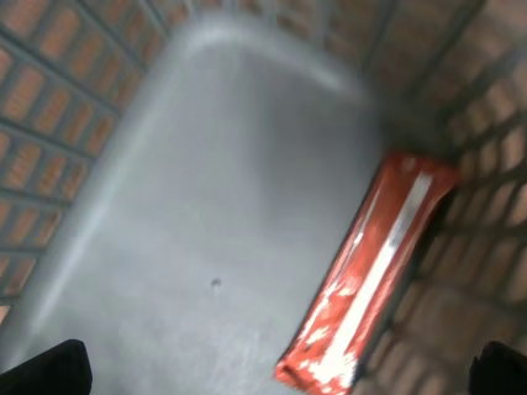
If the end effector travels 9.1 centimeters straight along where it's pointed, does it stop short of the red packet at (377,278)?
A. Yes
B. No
A

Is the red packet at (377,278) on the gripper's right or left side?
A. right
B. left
A

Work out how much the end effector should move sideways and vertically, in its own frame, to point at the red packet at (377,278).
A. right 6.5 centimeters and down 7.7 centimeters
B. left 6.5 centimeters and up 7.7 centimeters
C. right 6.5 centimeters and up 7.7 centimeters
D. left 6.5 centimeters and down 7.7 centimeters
A

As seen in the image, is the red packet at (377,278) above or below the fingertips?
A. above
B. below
A

